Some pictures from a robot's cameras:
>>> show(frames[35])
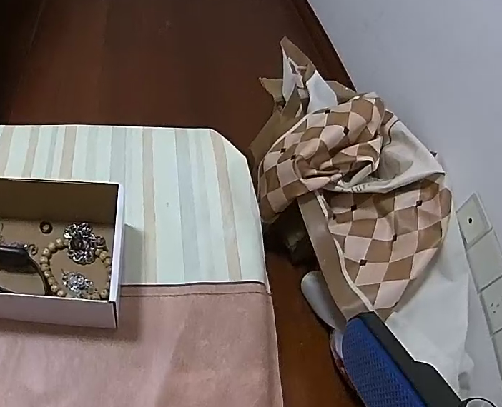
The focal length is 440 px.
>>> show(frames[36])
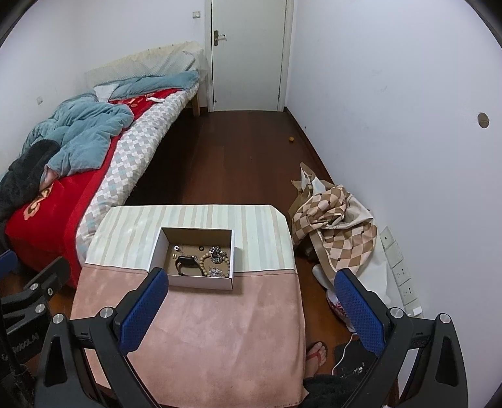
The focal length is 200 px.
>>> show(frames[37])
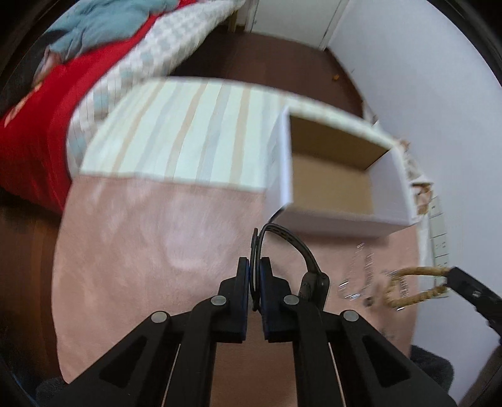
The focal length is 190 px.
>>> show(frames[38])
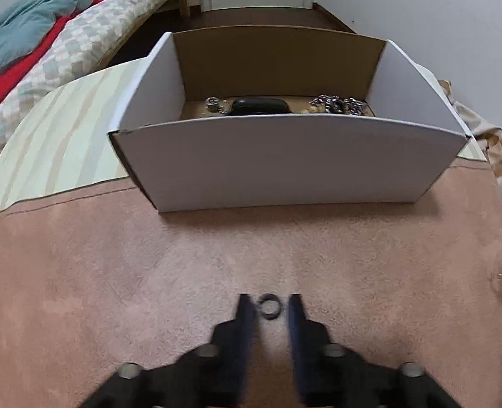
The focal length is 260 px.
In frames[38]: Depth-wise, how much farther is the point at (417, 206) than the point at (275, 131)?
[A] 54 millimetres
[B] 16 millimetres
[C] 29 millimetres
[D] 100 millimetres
[A]
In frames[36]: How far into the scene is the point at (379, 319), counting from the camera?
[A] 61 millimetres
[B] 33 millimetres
[A]
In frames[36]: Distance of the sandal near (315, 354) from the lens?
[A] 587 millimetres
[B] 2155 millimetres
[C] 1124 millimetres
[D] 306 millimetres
[A]
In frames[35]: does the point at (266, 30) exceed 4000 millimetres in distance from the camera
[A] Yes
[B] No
[B]
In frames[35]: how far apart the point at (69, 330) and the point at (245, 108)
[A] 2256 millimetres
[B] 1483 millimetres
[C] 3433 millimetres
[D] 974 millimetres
[D]
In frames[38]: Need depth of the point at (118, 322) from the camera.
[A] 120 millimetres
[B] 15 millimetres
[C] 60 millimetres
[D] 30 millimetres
[A]
